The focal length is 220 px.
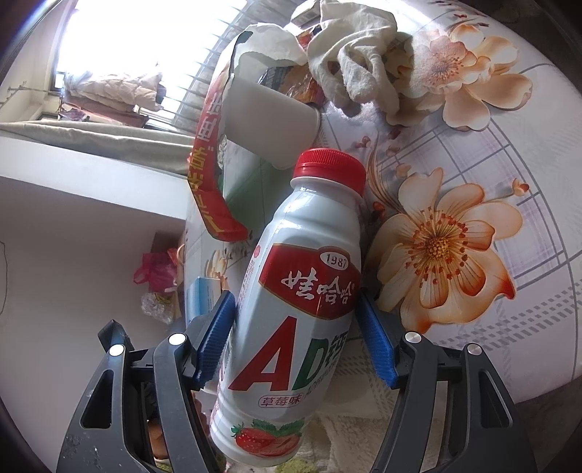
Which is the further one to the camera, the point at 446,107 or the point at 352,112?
the point at 352,112

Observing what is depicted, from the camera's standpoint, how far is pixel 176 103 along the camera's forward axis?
1825 millimetres

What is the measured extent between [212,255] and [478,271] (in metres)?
0.31

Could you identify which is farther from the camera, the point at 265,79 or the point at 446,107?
the point at 265,79

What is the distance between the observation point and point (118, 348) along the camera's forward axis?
0.06 m

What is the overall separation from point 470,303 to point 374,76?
134 millimetres

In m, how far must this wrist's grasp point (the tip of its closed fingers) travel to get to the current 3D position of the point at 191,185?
0.12

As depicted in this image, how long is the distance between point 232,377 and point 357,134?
166mm

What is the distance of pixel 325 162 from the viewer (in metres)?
0.11

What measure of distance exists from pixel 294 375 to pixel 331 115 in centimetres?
18.4

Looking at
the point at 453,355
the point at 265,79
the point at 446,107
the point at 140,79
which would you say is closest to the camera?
the point at 453,355

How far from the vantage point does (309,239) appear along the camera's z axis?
9.9 cm

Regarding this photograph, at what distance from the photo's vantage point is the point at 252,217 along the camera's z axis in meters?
0.23

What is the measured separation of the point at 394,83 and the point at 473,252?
4.87 inches

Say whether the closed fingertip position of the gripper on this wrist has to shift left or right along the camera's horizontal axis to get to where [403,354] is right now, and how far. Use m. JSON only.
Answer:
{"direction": "right", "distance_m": 0.040}

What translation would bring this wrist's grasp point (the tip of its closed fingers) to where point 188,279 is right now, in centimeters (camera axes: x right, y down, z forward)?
(-21.1, 3.8, 26.8)

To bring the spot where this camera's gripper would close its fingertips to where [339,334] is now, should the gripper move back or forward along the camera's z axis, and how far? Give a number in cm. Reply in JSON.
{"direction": "back", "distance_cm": 2.6}

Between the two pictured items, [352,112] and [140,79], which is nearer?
[352,112]

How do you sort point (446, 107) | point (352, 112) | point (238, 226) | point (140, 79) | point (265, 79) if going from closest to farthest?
point (446, 107) → point (352, 112) → point (238, 226) → point (265, 79) → point (140, 79)

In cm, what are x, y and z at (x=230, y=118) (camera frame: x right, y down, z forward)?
(-4.9, -9.1, 14.3)

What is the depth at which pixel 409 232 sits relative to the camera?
0.10 meters

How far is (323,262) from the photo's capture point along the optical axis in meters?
0.10

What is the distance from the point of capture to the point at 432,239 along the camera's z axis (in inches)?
3.64

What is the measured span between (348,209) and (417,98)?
0.09 meters

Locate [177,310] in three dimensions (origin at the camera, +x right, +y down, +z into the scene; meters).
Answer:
(-0.626, 0.362, 1.017)

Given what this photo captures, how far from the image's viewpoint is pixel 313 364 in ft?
0.31

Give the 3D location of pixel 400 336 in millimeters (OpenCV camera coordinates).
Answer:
(43, 39, 79)
